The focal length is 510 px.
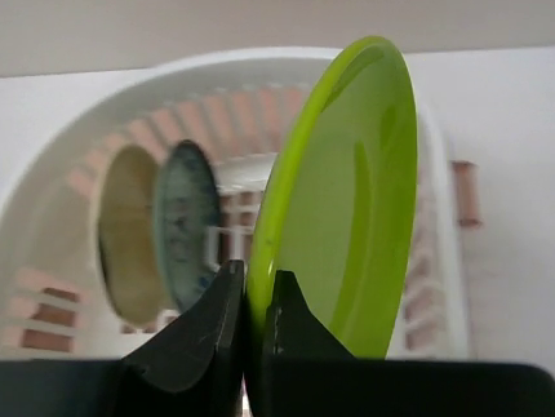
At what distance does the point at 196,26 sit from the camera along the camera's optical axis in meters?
0.524

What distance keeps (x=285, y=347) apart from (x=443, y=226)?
24.6cm

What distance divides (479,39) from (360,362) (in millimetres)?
559

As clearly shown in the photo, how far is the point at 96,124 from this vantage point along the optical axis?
1.295 feet

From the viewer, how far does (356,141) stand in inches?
7.80

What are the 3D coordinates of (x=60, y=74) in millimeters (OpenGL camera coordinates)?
(-260, 160, -607)

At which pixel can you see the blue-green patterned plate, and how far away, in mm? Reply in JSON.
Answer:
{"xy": [187, 222], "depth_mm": 422}

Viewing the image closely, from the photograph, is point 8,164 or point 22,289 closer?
point 22,289

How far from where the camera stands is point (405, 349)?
0.411m

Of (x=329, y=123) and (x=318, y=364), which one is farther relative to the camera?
(x=329, y=123)

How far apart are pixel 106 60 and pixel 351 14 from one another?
280 mm

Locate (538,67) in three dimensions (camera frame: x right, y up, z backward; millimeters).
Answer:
(269, 145, -519)

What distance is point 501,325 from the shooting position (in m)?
0.436

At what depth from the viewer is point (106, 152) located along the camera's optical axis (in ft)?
1.367

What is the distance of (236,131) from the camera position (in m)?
0.455

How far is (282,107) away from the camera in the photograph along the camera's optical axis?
0.423 m

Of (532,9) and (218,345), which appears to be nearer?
(218,345)

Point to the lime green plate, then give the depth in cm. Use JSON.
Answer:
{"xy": [338, 203], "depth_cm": 20.0}

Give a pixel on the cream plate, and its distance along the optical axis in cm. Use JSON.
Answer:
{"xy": [131, 235], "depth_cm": 39.7}

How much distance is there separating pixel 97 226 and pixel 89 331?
6.24 inches
